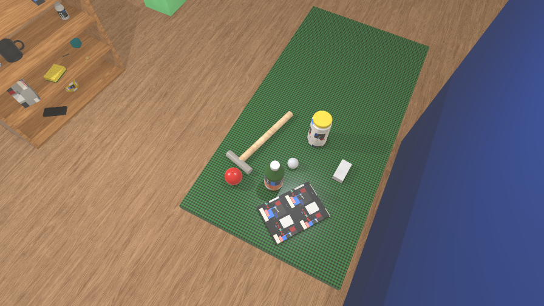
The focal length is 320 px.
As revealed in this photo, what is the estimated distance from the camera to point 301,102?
132.1 cm

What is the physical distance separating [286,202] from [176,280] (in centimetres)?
94.3

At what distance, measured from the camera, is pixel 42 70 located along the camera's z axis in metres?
2.018

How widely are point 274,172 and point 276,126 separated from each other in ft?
0.860

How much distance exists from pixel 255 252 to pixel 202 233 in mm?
316

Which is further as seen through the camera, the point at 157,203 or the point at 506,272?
the point at 157,203

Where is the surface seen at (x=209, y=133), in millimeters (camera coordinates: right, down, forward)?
(-408, -125, 2117)

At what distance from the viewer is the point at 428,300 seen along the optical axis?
771 mm

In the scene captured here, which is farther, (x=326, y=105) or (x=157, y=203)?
(x=157, y=203)

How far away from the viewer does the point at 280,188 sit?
3.727 ft

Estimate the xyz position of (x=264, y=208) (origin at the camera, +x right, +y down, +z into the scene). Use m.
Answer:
(-0.026, 0.188, 1.092)

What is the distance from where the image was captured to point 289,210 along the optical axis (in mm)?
1092

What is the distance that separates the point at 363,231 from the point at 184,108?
1.396 m

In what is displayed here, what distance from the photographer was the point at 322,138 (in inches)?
45.81

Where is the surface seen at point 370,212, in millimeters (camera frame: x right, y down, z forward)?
(579, 351, 1896)

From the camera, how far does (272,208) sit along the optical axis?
109.3 cm

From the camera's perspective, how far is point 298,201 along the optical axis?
3.637 feet

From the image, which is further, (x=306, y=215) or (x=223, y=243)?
(x=223, y=243)

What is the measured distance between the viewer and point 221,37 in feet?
8.329

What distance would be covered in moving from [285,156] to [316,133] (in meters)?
0.147

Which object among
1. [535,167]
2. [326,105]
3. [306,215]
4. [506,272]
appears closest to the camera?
[506,272]

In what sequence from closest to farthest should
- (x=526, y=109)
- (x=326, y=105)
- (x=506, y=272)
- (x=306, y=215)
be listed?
(x=506, y=272) < (x=526, y=109) < (x=306, y=215) < (x=326, y=105)

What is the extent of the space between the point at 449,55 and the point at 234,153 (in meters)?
2.171
